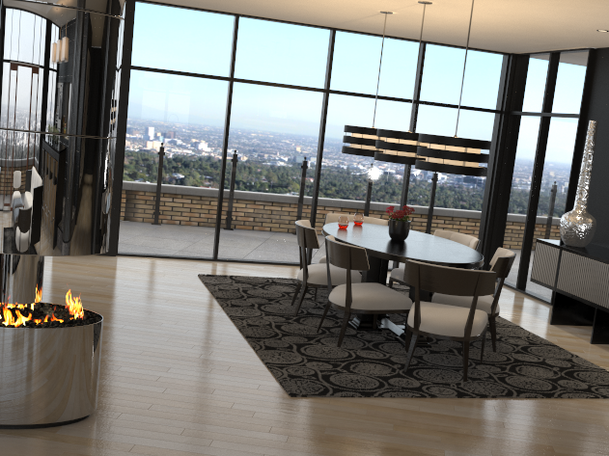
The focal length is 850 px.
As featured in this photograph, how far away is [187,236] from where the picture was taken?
9591mm

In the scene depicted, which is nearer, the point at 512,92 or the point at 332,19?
the point at 332,19

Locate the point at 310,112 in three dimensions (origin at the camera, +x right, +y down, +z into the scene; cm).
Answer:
(7, -131, 974)

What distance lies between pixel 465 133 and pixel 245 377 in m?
5.70

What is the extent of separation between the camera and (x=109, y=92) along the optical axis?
426 centimetres

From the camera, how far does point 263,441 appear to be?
4.45 metres

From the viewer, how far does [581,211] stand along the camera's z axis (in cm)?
810

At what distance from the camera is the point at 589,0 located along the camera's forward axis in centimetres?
605

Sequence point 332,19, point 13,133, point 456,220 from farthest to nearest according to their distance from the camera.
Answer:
point 456,220, point 332,19, point 13,133

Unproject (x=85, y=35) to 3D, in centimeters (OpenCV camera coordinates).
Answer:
(-104, -91, 411)

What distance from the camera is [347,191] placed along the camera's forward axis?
9.99 metres

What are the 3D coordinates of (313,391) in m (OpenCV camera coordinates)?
(0.06, 1.03, 5.29)

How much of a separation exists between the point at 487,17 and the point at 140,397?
15.1 ft

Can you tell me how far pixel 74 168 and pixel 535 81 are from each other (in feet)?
22.7

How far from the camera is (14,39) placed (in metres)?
4.00

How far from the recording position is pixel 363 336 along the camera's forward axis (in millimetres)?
6810

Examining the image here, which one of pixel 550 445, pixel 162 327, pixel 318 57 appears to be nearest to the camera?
pixel 550 445

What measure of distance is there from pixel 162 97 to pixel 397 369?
15.2 feet

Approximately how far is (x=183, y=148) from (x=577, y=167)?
4235 millimetres

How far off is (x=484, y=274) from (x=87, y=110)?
291 centimetres

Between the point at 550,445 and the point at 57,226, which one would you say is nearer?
the point at 57,226

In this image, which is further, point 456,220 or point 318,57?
point 456,220

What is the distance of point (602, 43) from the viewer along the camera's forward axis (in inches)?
329
